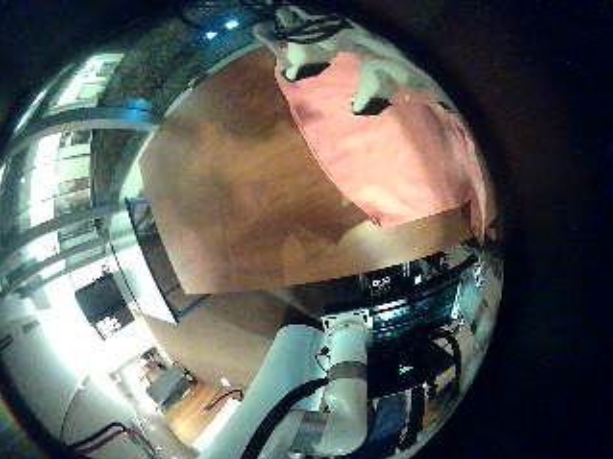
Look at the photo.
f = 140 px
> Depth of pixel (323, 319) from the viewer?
About 36.1cm.
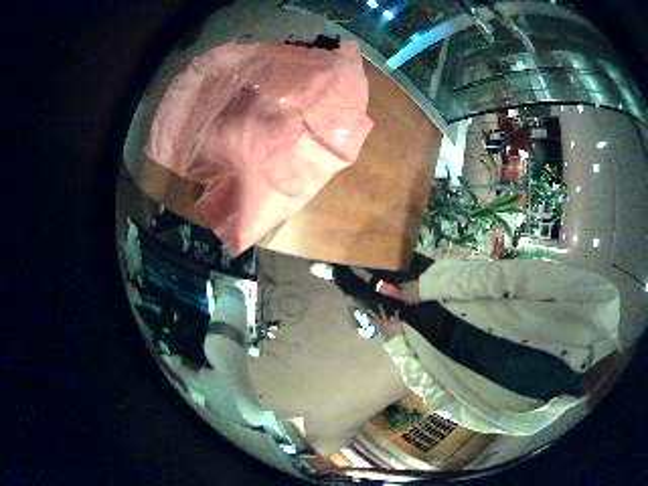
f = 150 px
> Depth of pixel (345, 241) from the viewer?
About 38.1cm.
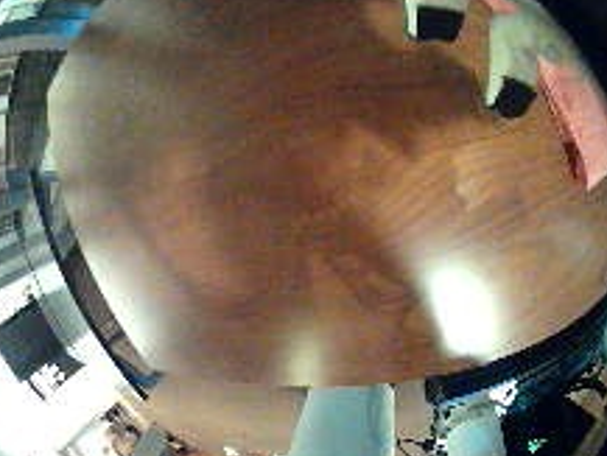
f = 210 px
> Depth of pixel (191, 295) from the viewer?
About 18.2cm.
